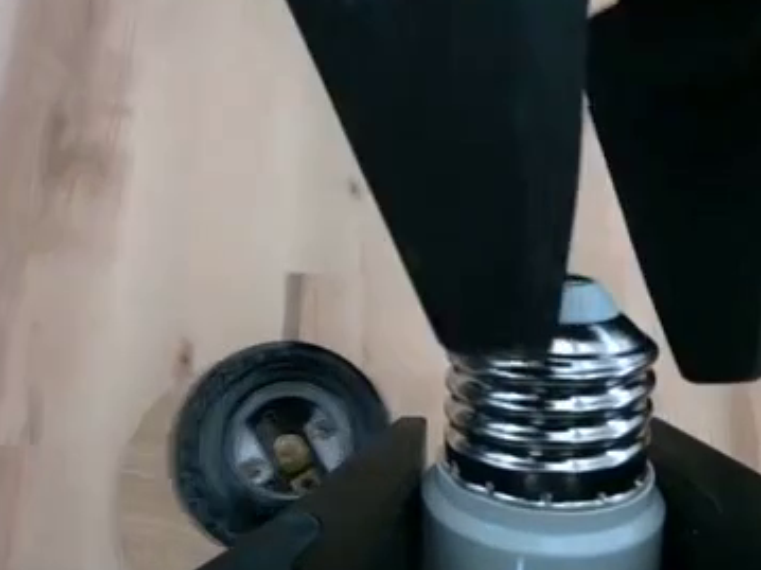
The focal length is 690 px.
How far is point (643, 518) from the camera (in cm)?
8.0
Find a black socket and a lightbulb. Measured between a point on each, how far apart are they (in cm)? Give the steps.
Black socket: pixel (282, 441), depth ≈ 17.6 cm
Lightbulb: pixel (543, 490), depth ≈ 7.7 cm
Gap across the image ≈ 5.7 cm
Depth gap = 17.6 - 7.7 = 9.9 cm
Distance = sqrt(gap across the image^2 + depth gap^2) = sqrt(5.7^2 + 9.9^2) = 11.4 cm
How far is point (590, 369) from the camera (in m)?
0.078
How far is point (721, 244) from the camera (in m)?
0.101
